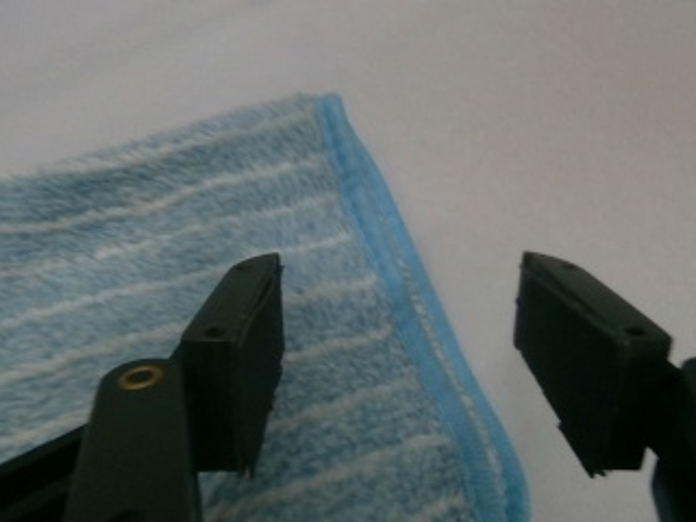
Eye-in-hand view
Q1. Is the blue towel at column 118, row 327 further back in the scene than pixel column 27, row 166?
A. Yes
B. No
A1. B

